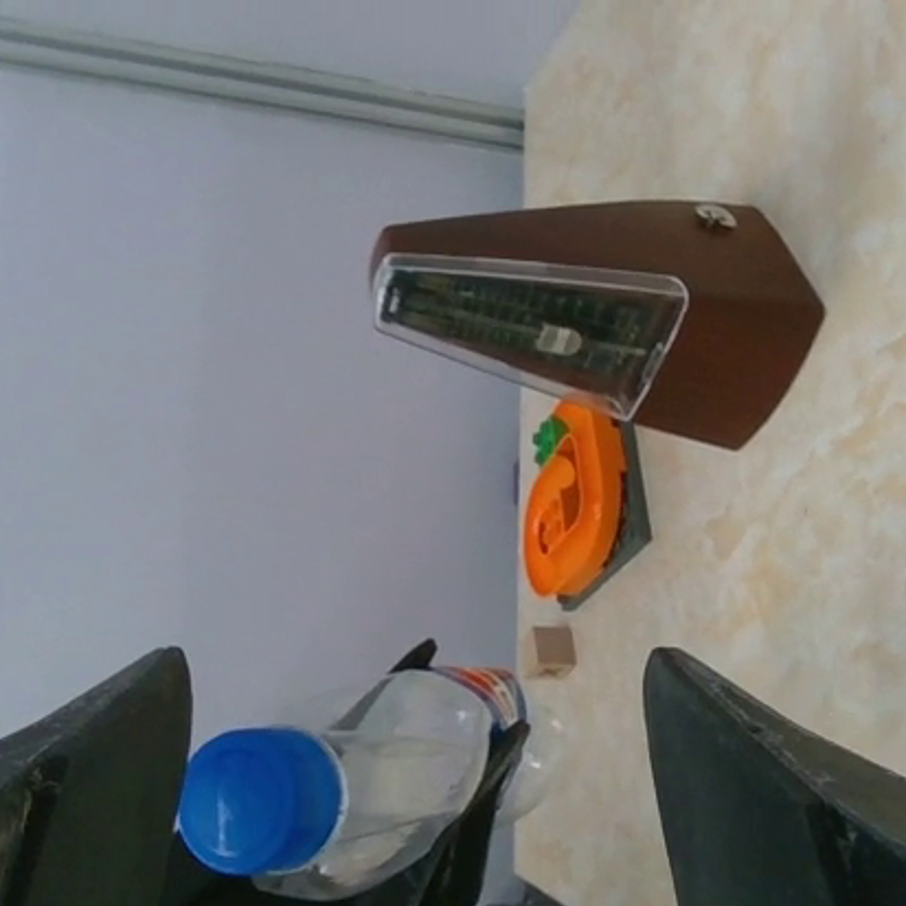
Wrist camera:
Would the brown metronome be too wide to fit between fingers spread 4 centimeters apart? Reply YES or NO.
YES

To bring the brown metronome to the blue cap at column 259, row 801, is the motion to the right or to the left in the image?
left

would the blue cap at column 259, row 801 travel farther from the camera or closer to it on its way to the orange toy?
farther

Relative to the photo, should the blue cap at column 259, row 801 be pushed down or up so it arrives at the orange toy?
up

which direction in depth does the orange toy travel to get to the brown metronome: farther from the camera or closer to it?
closer

